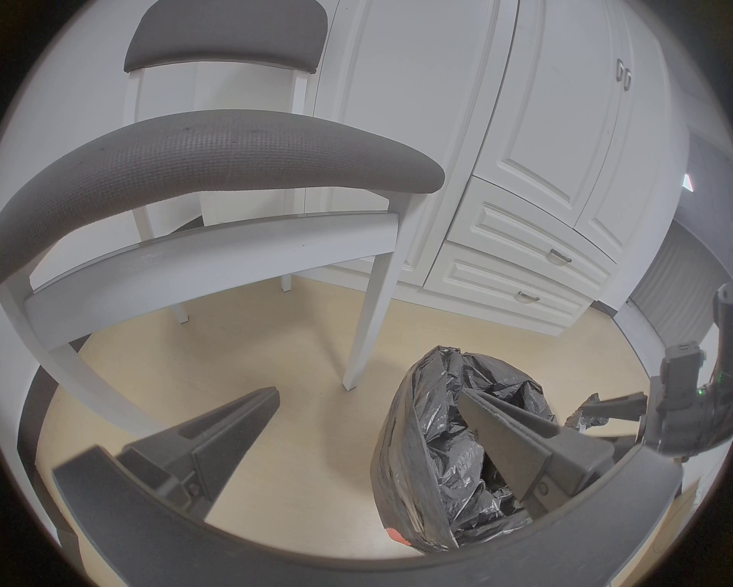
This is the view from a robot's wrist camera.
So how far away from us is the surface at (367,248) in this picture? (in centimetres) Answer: In camera coordinates, the surface at (367,248) has a depth of 17.2 cm.
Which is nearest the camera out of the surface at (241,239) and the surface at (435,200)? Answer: Looking at the surface at (241,239) and the surface at (435,200), the camera sits closer to the surface at (241,239).
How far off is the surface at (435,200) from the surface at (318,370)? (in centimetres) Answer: Measured in 3D, the distance from the surface at (318,370) to the surface at (435,200) is 50.8 cm.
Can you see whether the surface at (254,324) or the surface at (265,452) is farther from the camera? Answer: When the surface at (254,324) and the surface at (265,452) are compared by camera distance, the farther is the surface at (254,324).
